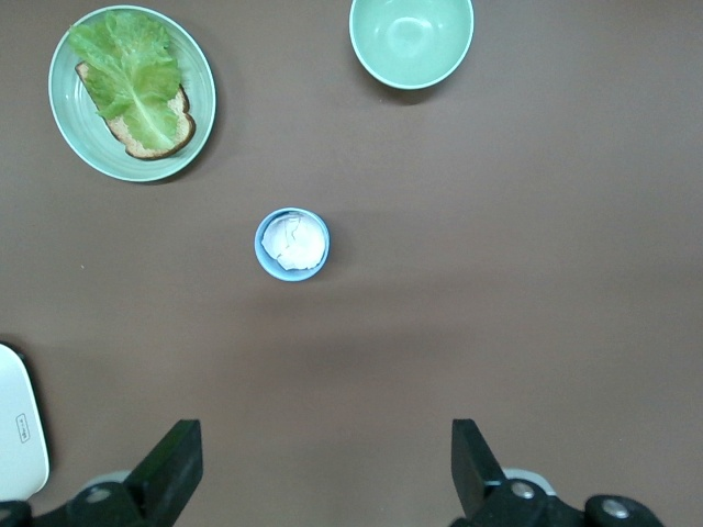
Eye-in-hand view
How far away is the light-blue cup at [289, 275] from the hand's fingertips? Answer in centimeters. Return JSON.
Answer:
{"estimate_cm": 34.5}
